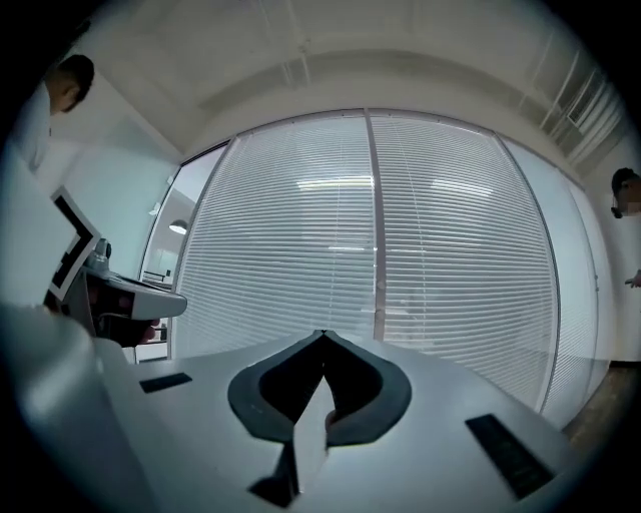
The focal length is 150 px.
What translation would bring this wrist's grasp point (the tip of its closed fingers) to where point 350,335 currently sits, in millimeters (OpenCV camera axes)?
(101, 216, 361)

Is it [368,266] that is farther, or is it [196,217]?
[196,217]

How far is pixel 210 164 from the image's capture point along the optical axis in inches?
41.68

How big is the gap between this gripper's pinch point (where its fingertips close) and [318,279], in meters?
0.445

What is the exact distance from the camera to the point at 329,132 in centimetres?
78.8

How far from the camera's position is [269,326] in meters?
0.528

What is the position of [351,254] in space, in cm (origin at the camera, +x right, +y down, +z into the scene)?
(10.8, 0.1, 55.3)

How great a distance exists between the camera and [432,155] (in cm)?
60.2

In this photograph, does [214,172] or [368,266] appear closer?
[368,266]

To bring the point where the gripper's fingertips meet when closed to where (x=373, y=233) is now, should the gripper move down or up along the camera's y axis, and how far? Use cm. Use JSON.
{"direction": "up", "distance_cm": 13.1}

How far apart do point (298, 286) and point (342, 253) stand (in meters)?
0.201

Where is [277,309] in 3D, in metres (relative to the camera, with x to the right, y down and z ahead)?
(-0.167, 0.206, 0.543)

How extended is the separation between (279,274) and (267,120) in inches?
49.37

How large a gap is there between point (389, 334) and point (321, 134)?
3.568 ft

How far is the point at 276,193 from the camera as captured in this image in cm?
70.6

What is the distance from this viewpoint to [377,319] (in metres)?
0.450

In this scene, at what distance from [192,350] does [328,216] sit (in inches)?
36.34

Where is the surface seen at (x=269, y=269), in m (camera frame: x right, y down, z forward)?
(-0.213, 0.059, 0.599)

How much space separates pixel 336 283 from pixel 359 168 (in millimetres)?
542

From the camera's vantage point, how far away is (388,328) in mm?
443

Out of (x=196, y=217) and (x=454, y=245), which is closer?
(x=454, y=245)

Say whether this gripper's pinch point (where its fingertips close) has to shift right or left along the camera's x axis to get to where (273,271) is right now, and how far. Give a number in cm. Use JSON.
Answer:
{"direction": "left", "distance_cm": 18.7}

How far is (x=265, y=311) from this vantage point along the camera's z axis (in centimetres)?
55.0

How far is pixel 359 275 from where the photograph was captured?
1.725 feet

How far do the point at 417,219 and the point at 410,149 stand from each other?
1.441 feet
